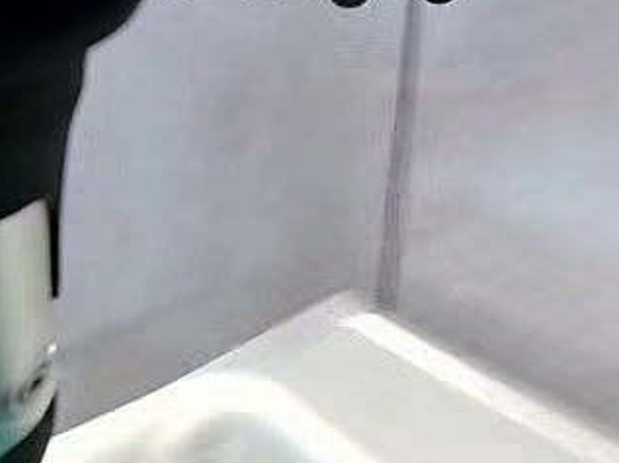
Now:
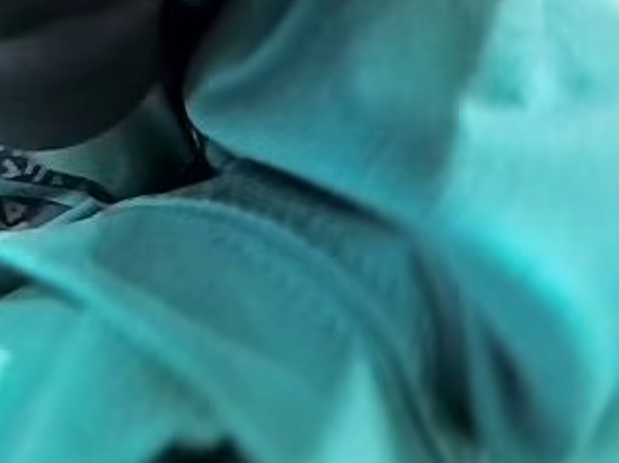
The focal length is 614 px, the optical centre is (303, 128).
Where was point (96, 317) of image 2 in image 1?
out of view
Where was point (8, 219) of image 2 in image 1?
out of view
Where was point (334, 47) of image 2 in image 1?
out of view
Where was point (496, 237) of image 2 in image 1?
out of view
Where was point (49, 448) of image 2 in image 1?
out of view
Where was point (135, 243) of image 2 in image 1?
out of view
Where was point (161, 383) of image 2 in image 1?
out of view
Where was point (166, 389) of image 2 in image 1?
out of view
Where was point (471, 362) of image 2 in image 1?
out of view
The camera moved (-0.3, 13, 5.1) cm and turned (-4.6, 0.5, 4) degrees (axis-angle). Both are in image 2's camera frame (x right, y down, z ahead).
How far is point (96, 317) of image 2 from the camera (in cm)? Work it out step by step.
In image 1: out of view, so can't triangulate
Depth by eye ≈ 6.5 cm
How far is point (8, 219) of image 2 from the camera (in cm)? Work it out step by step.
In image 1: out of view, so can't triangulate
Depth by eye ≈ 12.1 cm
